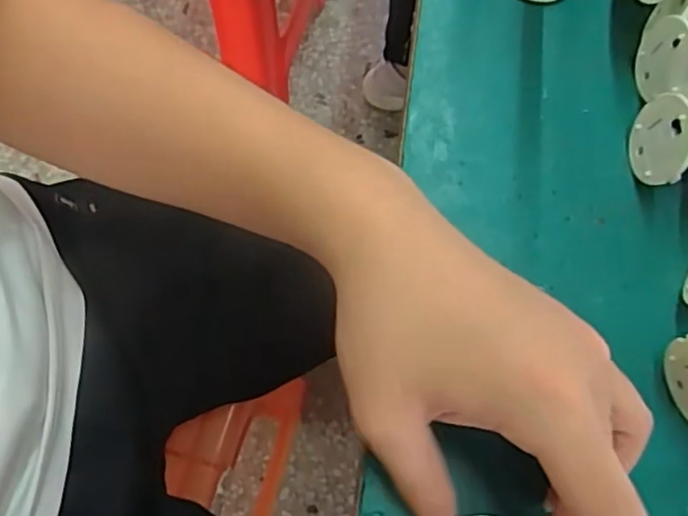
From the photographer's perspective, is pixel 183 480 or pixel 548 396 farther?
pixel 183 480

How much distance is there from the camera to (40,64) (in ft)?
0.85

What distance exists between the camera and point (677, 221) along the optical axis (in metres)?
0.29

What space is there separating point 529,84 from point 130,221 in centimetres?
25.2

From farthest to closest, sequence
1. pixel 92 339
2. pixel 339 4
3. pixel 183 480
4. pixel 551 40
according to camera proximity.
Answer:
pixel 339 4, pixel 183 480, pixel 92 339, pixel 551 40

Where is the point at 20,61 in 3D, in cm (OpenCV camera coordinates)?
(-13.8, -8.4, 26.0)

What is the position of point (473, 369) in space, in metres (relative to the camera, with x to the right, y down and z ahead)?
(0.040, 0.034, 0.196)

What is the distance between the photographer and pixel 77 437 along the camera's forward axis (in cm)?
34.6

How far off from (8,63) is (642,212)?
0.953ft

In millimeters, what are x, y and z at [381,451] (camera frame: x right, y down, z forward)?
(13, 66, 216)

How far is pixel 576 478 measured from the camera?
0.19 metres

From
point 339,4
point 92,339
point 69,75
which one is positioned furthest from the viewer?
point 339,4

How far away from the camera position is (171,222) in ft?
1.32

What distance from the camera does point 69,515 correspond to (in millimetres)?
337

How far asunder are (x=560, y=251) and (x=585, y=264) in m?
0.01

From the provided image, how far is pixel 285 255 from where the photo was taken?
0.42 metres

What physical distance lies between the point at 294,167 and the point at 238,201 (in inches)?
1.47

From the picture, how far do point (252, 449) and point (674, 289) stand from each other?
2.592 feet

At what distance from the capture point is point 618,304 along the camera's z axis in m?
0.28

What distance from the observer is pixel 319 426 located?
0.99 metres

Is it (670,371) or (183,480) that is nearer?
(670,371)

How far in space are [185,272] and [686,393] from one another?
286 mm

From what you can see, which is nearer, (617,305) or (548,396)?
(548,396)
